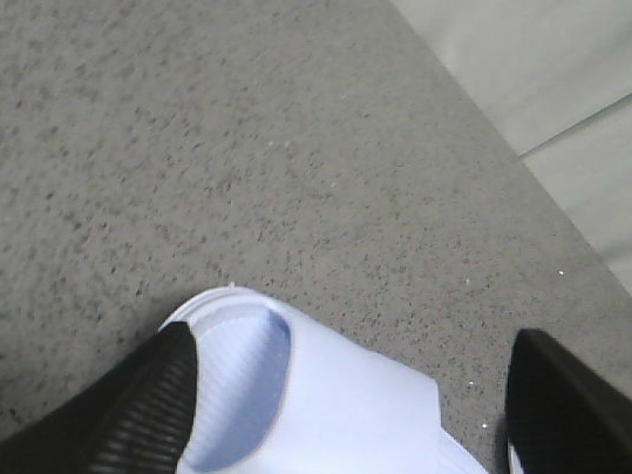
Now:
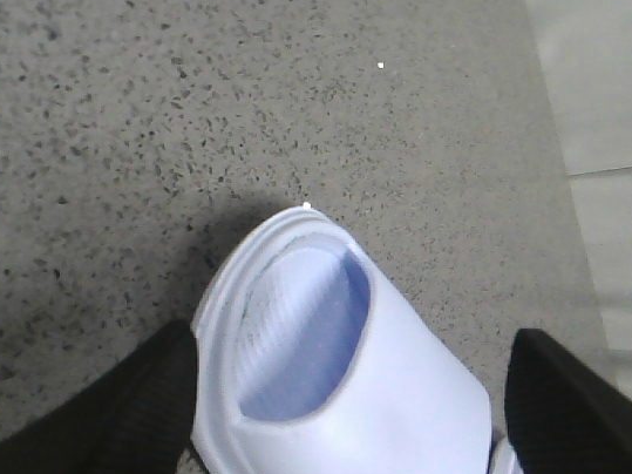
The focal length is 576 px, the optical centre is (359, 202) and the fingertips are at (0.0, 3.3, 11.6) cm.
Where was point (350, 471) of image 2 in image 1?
out of view
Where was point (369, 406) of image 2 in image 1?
[307, 431]
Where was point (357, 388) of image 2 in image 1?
[289, 422]
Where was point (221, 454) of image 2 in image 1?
out of view
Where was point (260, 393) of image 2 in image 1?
[213, 450]
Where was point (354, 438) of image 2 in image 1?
[299, 461]
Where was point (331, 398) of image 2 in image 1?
[266, 436]
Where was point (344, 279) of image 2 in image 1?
[280, 333]
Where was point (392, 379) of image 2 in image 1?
[326, 402]
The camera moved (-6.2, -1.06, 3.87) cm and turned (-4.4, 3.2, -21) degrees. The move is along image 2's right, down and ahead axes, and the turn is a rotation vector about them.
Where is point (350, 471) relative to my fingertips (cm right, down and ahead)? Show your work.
Same point in image 1: out of view, so can't triangulate
Depth by eye ≈ 17.9 cm
Right of the camera = (x - centre x) * depth / focal length = (350 - 359) * 17.9 / 576 = -0.3 cm
Down from the camera = (y - centre y) * depth / focal length = (471 - 202) * 17.9 / 576 = 8.4 cm
From the fingertips = (right, down, depth) - fingertips = (-0.3, 8.4, 17.9) - (0.0, 3.3, 11.6) = (-0.3, 5.1, 6.3) cm
Would closing now pinch that exact spot? no
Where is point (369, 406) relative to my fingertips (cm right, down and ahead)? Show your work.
Same point in image 1: (307, 431)
Lens distortion: small
With the camera's turn undone = (307, 431) rotated by (4.4, -3.2, 21) degrees = (207, 345)
Shift in x = 207 - 369 = -162 px
Pixels from centre = 207 - 359 = -152 px
Depth = (focal length * move right - pixels from centre * move ahead) / shift = (576 * (-6.2) - (-152) * 3.87) / (-162) = (-3571.2 - (-588.24)) / (-162) = -2982.96 / (-162) = 18.4 cm
Right of the camera = (x - centre x) * depth / focal length = (369 - 359) * 18.4 / 576 = 0.3 cm
Down from the camera = (y - centre y) * depth / focal length = (406 - 202) * 18.4 / 576 = 6.5 cm
From the fingertips = (right, down, depth) - fingertips = (0.3, 6.5, 18.4) - (0.0, 3.3, 11.6) = (0.3, 3.2, 6.8) cm
Would closing now pinch that exact spot? no
